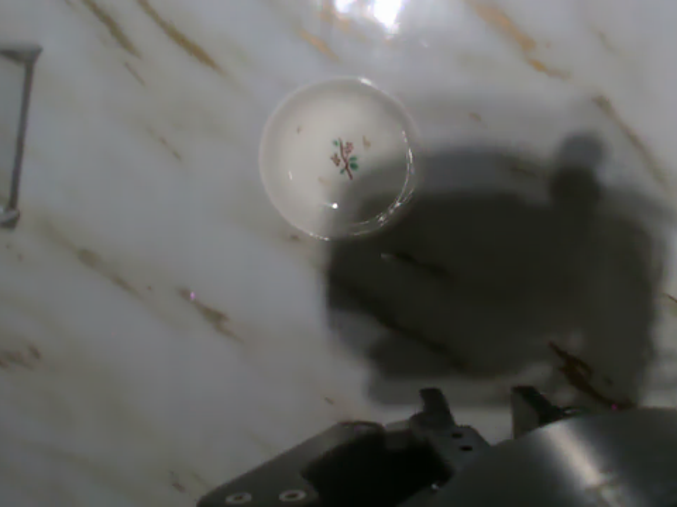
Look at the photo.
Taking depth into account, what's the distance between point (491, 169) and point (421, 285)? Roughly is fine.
89 millimetres
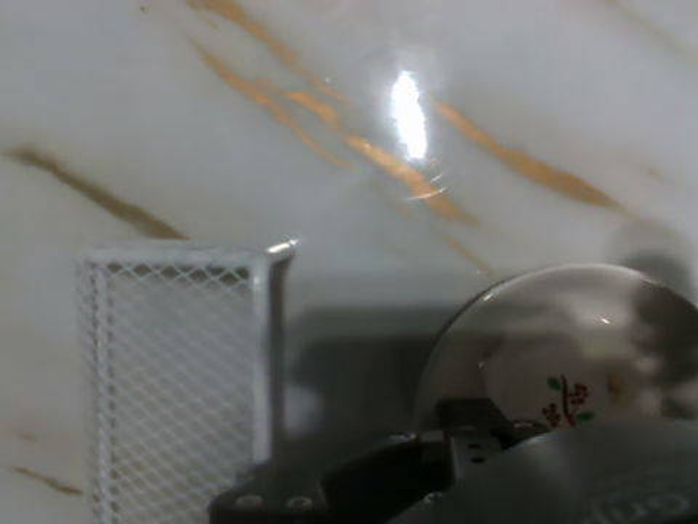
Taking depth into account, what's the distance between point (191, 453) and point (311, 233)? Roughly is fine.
85 millimetres
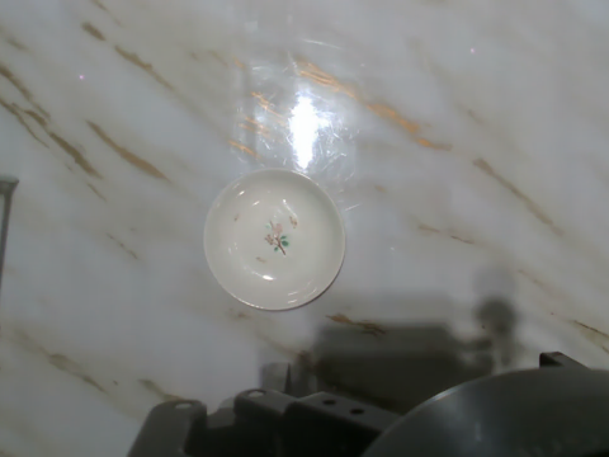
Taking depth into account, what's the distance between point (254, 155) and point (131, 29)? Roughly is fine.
129 millimetres
